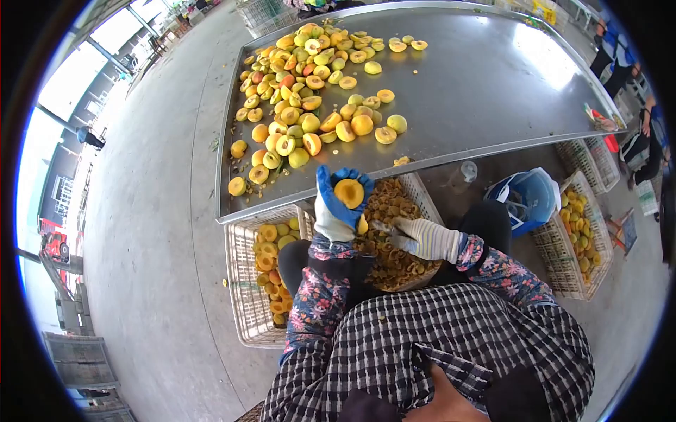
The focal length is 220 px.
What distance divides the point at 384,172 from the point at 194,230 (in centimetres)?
140.0

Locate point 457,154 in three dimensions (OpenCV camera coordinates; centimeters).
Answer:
(28.9, -16.0, 50.0)

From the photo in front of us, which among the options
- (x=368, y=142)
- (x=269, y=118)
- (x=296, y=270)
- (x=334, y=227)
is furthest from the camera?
(x=269, y=118)

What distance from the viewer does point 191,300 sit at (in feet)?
3.637

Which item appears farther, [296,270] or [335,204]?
[296,270]

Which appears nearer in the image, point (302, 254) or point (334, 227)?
point (334, 227)

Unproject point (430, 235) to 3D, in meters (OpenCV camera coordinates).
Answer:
(0.154, 0.037, 0.378)

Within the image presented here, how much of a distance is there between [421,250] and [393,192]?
0.585m

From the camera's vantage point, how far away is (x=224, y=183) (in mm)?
668

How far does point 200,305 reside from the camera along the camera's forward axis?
109.2 centimetres

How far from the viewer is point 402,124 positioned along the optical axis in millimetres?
581

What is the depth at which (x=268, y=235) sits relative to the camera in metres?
0.910

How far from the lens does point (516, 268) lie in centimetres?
30.5

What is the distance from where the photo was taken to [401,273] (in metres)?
0.734

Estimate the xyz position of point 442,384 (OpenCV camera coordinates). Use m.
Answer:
(0.101, 0.178, 0.161)

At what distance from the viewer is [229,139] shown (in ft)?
2.400

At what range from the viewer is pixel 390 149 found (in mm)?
607

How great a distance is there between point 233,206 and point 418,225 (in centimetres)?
59.1

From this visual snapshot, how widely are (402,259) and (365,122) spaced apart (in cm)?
46.8

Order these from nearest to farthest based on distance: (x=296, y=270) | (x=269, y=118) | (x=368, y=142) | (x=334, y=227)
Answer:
(x=334, y=227) → (x=296, y=270) → (x=368, y=142) → (x=269, y=118)

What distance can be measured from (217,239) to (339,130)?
3.540ft

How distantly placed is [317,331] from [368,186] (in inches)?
11.23

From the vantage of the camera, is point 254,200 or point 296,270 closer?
point 296,270
